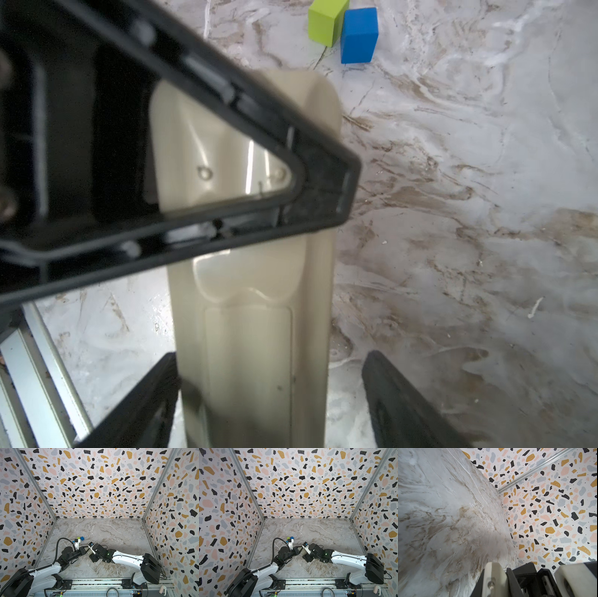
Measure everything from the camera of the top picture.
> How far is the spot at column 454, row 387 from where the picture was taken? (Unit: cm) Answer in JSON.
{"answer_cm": 19.1}
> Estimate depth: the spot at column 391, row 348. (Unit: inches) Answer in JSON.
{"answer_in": 7.8}
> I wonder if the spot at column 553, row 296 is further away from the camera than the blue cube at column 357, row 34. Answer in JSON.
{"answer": false}
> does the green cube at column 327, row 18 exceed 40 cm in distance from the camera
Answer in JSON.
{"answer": false}
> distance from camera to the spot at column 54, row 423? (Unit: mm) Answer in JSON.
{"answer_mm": 185}
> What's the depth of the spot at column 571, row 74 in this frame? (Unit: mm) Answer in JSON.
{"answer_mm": 254}
